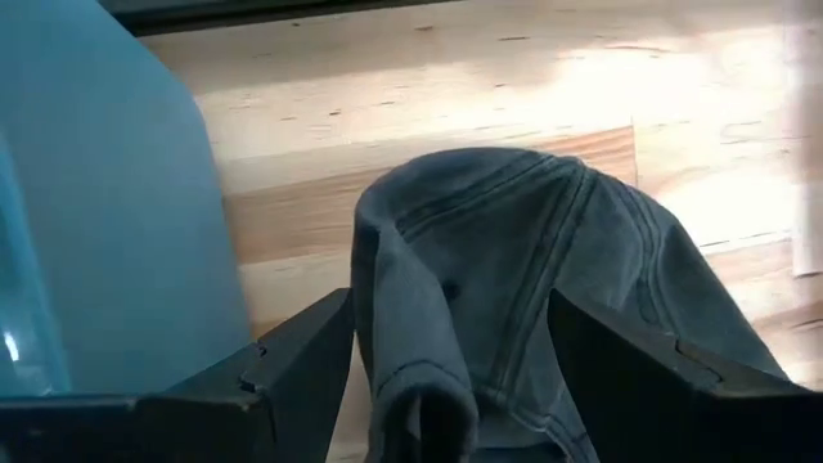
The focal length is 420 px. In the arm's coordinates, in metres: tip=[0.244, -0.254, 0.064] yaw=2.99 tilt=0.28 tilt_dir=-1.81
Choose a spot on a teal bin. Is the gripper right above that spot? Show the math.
Teal bin: pixel (124, 309)
Going straight down, the gripper lands at: (441, 271)
Offset right in the picture ~ -0.070 m
Offset up in the picture ~ 0.006 m, after correcting for the viewing angle (in raw pixels, the point is below the landing spot)
Picture right, in the arm's axes = (cos(yaw), sin(yaw)) = (cos(2.99), sin(2.99)) = (-0.989, 0.151)
Picture up, in the arm's axes = (-sin(yaw), cos(yaw)) = (-0.151, -0.989)
Move = offset right * picture right + offset up * picture up = -0.070 * (-0.989, 0.151) + 0.006 * (-0.151, -0.989) = (0.068, -0.017) m
Target = tip + move = (0.244, -0.254) + (0.068, -0.017) = (0.312, -0.271) m
Length of the move = sqrt(0.068**2 + (-0.017)**2) = 0.070 m
Lined up (within 0.02 m)? 0.070 >= 0.02, so no
